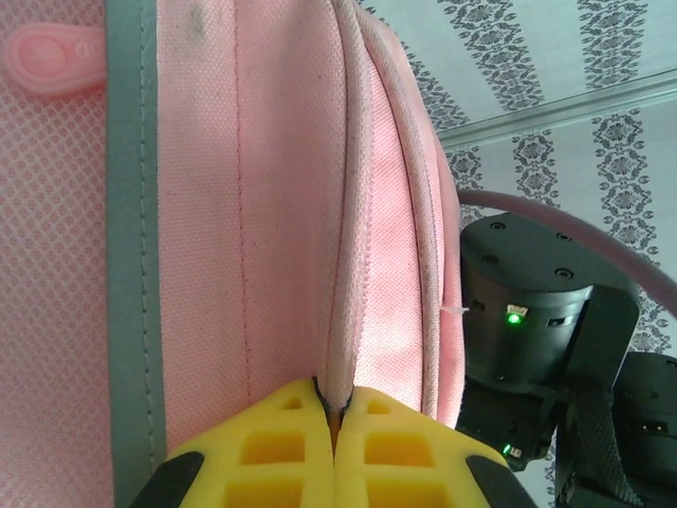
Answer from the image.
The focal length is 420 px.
What's the camera depth reading for pixel [564, 87]?
a: 69.6 centimetres
b: 37.4 centimetres
c: 10.8 centimetres
d: 20.1 centimetres
a
What's nearer the camera in this picture, pixel [149, 315] or pixel [580, 397]?
a: pixel [149, 315]
b: pixel [580, 397]
a
For pixel [329, 375] and pixel [444, 139], which is farther from the camera?
a: pixel [444, 139]
b: pixel [329, 375]
a
What is the distance between pixel [149, 315] and pixel [264, 64], measured point to point?
a: 1.8 centimetres
b: 0.9 centimetres
c: 6.9 centimetres
d: 3.5 centimetres
c
What is the distance between the camera and pixel [129, 31]?
a: 17.8 centimetres
b: 9.5 centimetres
b
Guess how far pixel [264, 64] is from the lens.
a: 23.3 centimetres
b: 15.9 centimetres
c: 10.8 centimetres
c
What's the as-the-crow-flies distance from pixel [129, 31] to pixel [564, 87]?
a: 144.5 centimetres
b: 78.2 centimetres
c: 267.2 centimetres
d: 494.1 centimetres
b
